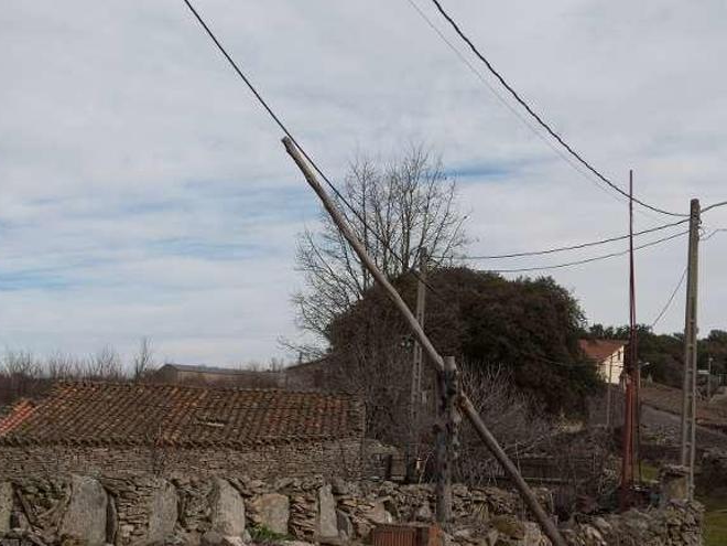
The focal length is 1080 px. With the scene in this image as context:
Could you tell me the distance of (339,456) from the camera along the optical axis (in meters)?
26.3

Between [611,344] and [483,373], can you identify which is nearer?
[483,373]

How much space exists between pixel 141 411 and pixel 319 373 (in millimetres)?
10892

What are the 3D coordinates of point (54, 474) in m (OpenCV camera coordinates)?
(-3.04, 1.98, 10.64)

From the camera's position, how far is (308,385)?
40.0 meters

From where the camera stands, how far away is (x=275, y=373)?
53.6 meters

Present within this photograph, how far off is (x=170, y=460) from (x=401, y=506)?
1244 cm

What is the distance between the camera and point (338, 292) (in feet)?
118

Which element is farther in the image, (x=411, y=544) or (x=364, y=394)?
(x=364, y=394)

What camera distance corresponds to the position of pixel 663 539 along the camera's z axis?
1555 cm

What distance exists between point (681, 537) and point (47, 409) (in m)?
16.8

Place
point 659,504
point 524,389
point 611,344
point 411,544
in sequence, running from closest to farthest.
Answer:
point 411,544 → point 659,504 → point 524,389 → point 611,344

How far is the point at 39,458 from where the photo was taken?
25.1 metres

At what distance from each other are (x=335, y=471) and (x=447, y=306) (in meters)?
12.2

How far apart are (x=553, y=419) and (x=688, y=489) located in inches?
800

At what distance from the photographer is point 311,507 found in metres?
11.9

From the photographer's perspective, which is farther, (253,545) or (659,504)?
(659,504)

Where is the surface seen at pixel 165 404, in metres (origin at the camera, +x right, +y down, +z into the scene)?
(-5.17, 3.43, 28.29)

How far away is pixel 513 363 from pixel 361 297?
7.26 metres

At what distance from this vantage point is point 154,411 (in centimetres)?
2767

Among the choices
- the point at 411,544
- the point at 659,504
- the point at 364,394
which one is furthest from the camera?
the point at 364,394

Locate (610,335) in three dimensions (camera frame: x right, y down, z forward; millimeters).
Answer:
(16700, 4242, 72966)

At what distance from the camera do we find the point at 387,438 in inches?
1211
